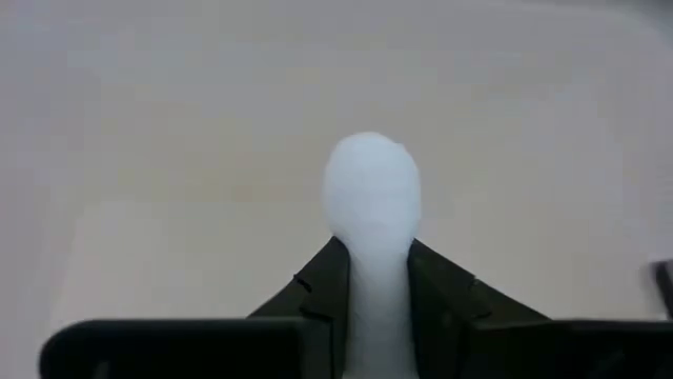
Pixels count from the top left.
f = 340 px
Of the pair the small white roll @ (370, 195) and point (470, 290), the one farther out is the small white roll @ (370, 195).
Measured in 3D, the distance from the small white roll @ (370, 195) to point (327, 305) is 4.1 cm.
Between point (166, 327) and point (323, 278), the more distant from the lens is point (323, 278).
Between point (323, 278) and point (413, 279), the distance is 2.3 cm.
